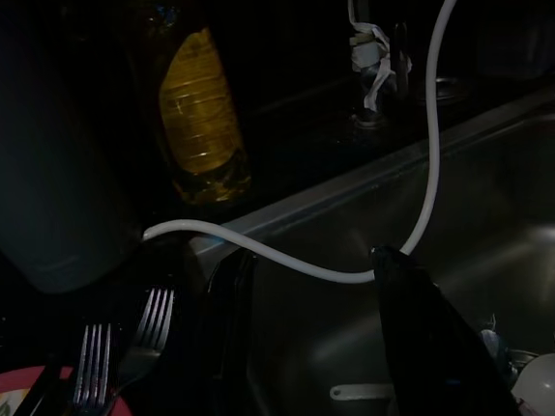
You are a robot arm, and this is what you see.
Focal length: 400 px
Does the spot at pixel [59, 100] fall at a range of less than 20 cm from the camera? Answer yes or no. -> No
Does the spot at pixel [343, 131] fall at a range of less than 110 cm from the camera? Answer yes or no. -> Yes
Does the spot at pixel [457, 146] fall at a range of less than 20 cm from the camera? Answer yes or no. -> No
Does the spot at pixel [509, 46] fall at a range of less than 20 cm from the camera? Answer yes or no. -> No
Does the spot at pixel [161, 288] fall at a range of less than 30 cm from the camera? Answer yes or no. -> Yes
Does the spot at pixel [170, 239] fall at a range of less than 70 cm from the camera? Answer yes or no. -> Yes
